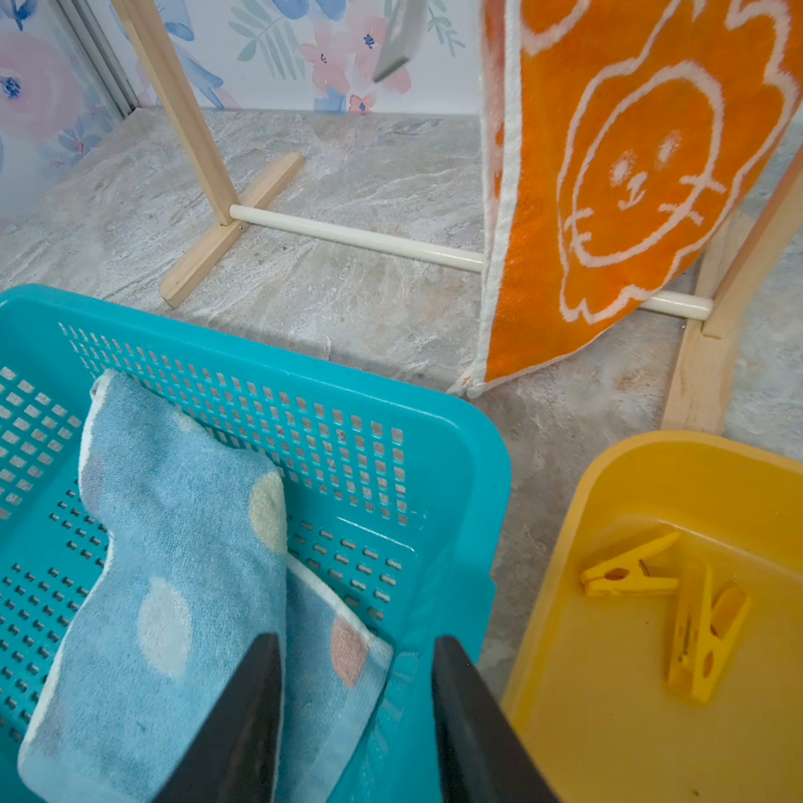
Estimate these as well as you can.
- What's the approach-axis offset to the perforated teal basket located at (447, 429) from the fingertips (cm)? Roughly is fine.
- Along the tool axis, the perforated teal basket located at (447, 429) sits beyond the tool tip by 11 centimeters.
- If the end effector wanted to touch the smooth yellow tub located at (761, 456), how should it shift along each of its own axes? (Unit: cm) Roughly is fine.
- In gripper coordinates, the offset from the fingertips to the smooth yellow tub located at (761, 456) is 17 centimeters to the right, 2 centimeters down and 11 centimeters forward.
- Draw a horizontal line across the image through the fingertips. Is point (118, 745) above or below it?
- Point (118, 745) appears below the fingertips in the image.
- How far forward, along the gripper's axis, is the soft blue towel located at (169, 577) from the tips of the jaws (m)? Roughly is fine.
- The approach depth from the fingertips to the soft blue towel located at (169, 577) is about 0.10 meters.
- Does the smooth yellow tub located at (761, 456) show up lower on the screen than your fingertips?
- No.
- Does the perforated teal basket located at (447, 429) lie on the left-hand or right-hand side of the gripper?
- Relative to my fingers, the perforated teal basket located at (447, 429) is on my right.
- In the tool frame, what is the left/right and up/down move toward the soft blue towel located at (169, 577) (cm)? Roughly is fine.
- To line the gripper up with the soft blue towel located at (169, 577) in its own frame, it should move 10 centimeters to the left and 8 centimeters down.
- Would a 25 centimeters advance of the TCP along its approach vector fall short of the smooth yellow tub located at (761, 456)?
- no
